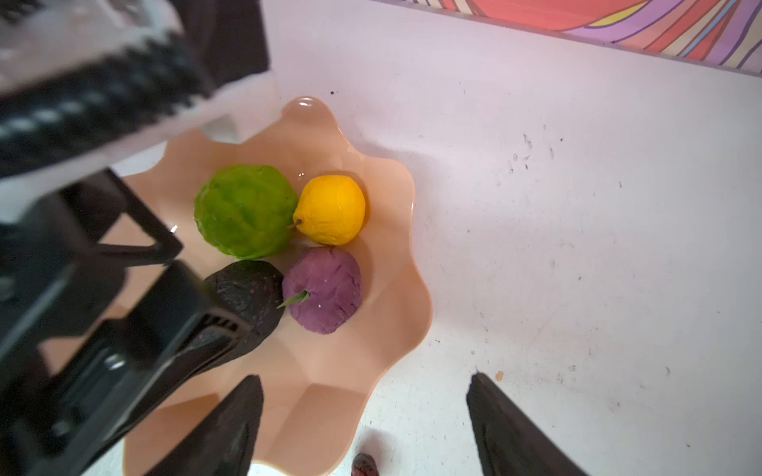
breadth of the yellow fruit:
0.048 metres
width of the purple ball at column 324, row 273 in scene:
0.056 metres
the bumpy lime-green ball at column 247, row 200 depth:
0.182 metres
straight-line distance the purple ball at column 324, row 273 to the yellow fruit at column 329, row 215:
0.038 metres
